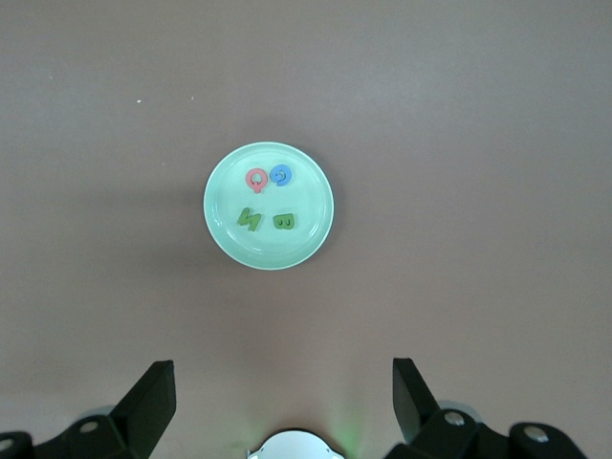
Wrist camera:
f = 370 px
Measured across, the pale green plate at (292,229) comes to 20 cm.
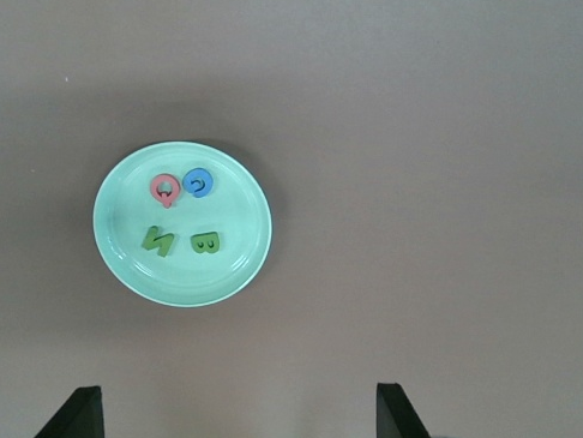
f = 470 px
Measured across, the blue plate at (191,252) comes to 20 cm.
